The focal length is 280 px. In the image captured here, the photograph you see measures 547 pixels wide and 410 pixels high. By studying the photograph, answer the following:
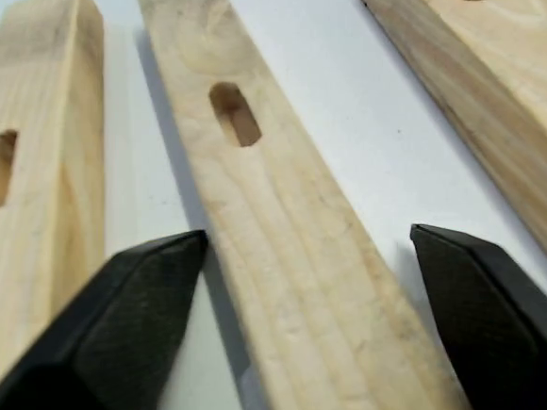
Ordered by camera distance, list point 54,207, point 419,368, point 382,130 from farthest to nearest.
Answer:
point 382,130 → point 54,207 → point 419,368

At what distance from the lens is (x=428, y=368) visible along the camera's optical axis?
2.38 inches

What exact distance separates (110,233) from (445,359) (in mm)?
117

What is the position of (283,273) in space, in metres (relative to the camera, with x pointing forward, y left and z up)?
(0.077, -0.003, -0.019)

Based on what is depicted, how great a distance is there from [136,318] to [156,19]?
0.14m

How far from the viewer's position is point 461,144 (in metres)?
0.12

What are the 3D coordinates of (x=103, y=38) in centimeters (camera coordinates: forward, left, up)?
(17.5, 9.7, 9.5)

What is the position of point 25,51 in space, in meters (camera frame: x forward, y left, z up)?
(0.131, 0.106, 0.066)

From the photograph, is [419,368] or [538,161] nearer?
[419,368]

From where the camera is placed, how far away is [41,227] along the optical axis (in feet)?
0.28

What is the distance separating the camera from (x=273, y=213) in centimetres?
8.6

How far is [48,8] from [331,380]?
0.21 meters

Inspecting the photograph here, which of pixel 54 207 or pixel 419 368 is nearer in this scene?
pixel 419 368

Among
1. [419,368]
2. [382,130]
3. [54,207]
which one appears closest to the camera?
[419,368]

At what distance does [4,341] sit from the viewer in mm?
68

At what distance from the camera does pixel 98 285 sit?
61 mm

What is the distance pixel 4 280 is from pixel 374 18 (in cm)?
20.6

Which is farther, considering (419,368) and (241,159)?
(241,159)

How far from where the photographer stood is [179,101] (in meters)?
0.11

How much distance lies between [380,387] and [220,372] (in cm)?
4.8

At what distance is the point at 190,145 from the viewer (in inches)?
4.05

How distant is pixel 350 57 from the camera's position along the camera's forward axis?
0.511ft
